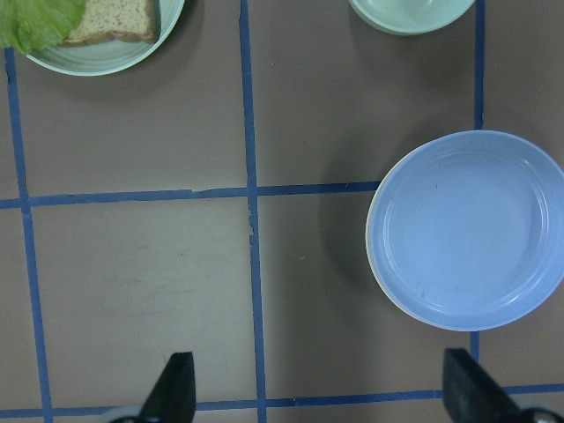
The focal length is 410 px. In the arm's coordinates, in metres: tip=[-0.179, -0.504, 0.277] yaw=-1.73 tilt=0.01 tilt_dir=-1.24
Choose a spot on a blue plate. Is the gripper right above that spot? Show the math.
Blue plate: pixel (463, 229)
Where the gripper would land: (293, 239)
Offset right in the image ≈ 0.182 m
Offset up in the image ≈ 0.010 m
Image right, in the arm's axes = (cos(yaw), sin(yaw)) = (cos(-1.73), sin(-1.73)) = (-0.159, -0.987)
Image up, in the arm's axes = (-sin(yaw), cos(yaw)) = (0.987, -0.159)
Move = offset right × image right + offset up × image up = 0.182 × (-0.159, -0.987) + 0.010 × (0.987, -0.159) = (-0.019, -0.181) m
Target = tip + move = (-0.179, -0.504) + (-0.019, -0.181) = (-0.198, -0.685) m
Distance to move = √((-0.019)² + (-0.181)²) = 0.182 m
Lined up (within 0.02 m)? 0.182 ≥ 0.02, so no
